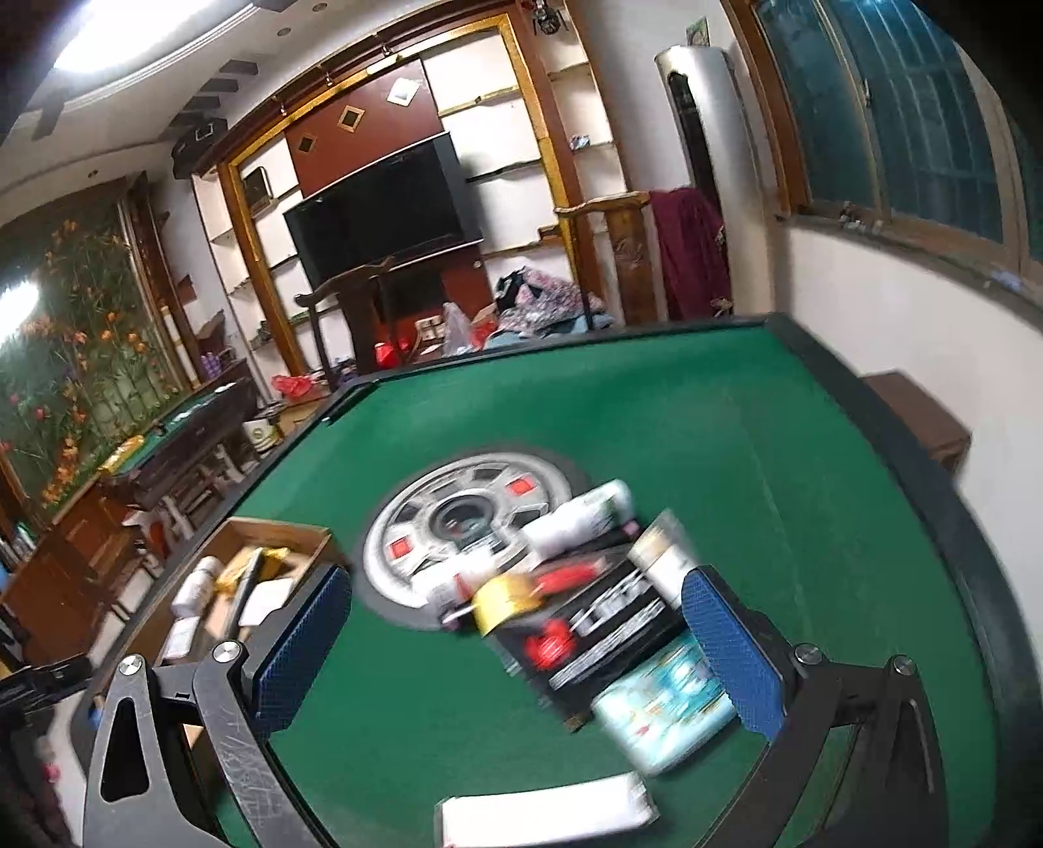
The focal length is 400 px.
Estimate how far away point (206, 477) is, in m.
1.818
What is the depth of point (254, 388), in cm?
173.7
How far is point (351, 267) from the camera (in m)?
2.188
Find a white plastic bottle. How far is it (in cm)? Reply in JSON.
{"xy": [588, 516], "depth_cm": 27.3}
